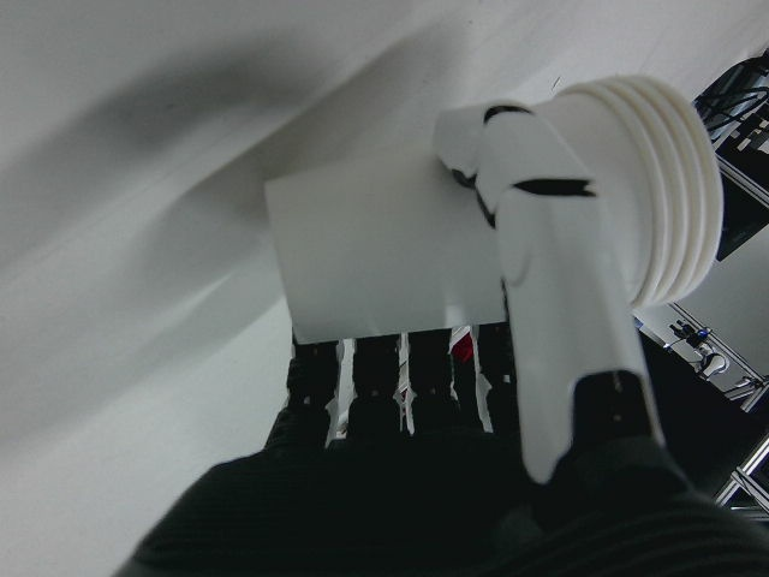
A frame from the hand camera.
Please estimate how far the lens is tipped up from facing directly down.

72 deg

